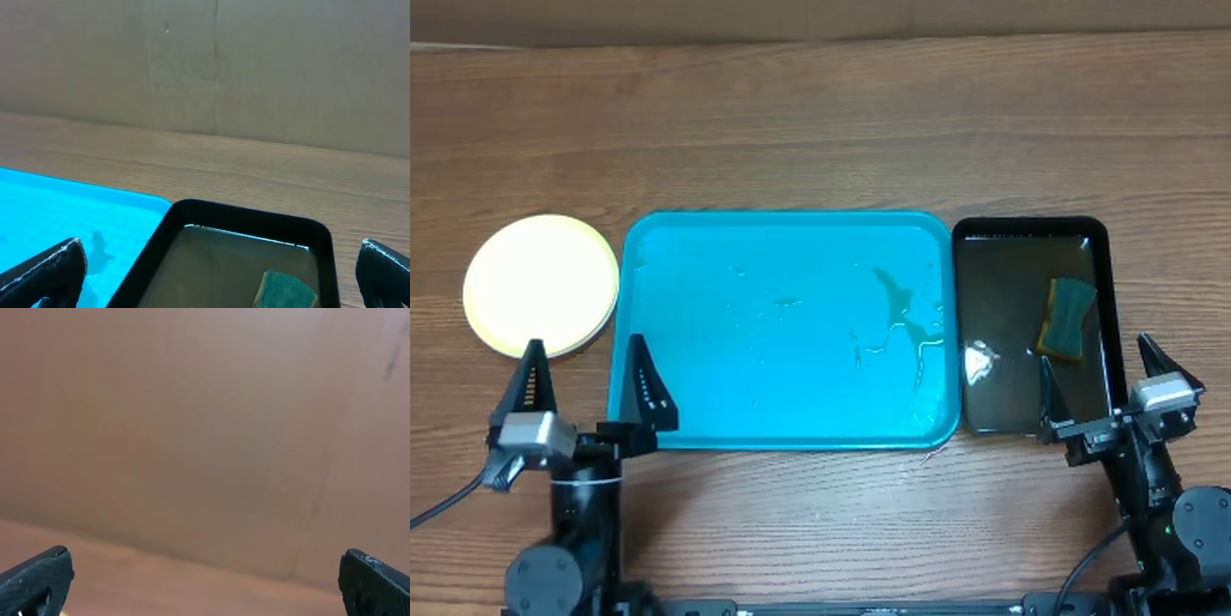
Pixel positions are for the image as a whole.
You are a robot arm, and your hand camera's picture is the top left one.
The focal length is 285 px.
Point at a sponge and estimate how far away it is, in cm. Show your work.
Location: (286, 290)
Edge pixels: (260, 288), (312, 288)
Size in pixels = 312 - 260 = 52 px
Physical size ~ 4.8 cm
Depth = focal length * physical size / size in pixels = 285 * 4.8 / 52 = 26.3 cm
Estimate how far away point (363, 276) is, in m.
0.091
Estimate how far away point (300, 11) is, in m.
0.508
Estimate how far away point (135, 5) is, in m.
0.564
